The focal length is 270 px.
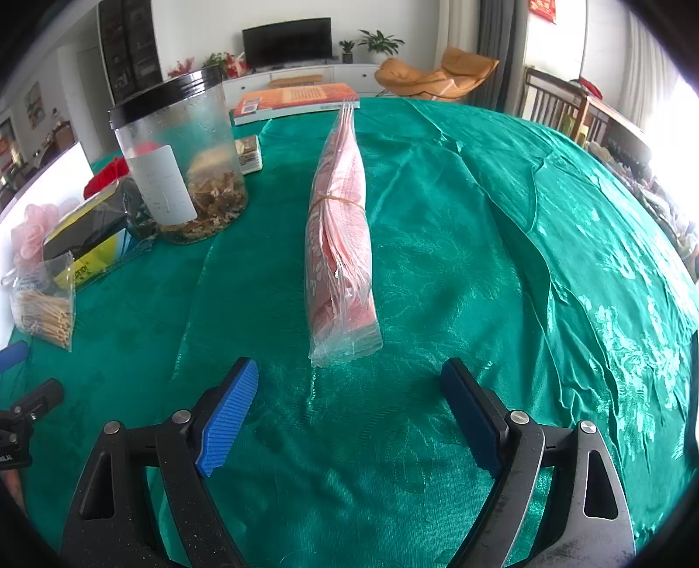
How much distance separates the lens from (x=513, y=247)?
16.2 centimetres

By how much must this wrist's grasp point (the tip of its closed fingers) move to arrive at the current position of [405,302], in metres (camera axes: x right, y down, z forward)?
(0.030, -0.030, 0.009)

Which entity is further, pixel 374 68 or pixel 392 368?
pixel 374 68

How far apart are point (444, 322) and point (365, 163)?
0.569ft

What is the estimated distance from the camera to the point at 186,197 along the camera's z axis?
148 millimetres

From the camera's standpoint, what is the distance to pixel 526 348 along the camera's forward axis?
0.384 feet

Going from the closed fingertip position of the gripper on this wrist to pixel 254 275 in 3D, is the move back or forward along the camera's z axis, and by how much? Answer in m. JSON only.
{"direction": "forward", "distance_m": 0.024}

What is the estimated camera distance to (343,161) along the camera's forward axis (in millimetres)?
159

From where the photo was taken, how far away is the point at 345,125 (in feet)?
0.578

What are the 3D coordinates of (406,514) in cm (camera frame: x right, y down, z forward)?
(2.3, 8.8, 7.6)

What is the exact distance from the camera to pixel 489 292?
0.140 metres

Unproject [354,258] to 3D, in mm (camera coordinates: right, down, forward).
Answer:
(4, -14, 120)

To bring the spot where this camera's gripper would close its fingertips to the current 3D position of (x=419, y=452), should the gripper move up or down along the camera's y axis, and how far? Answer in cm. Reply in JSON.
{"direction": "down", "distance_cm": 3.0}

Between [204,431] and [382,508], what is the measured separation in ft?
0.235

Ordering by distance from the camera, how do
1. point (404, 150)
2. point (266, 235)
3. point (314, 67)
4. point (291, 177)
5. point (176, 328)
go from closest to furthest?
1. point (176, 328)
2. point (266, 235)
3. point (291, 177)
4. point (404, 150)
5. point (314, 67)

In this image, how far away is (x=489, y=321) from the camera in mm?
129

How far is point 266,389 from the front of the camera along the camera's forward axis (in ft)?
0.366

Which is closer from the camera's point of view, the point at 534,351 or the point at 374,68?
the point at 534,351

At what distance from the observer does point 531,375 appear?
10.7 cm

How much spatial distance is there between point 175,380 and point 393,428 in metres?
0.108

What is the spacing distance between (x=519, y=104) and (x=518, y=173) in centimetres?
233.7

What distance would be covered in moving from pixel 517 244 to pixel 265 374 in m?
0.178

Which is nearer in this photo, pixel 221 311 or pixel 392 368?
pixel 392 368

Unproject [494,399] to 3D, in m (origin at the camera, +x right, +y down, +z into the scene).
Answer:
(0.051, 0.038, 0.077)

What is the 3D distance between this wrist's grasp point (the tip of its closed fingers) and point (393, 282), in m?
0.050

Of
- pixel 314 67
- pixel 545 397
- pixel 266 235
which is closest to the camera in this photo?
pixel 545 397

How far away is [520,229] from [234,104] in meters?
2.944
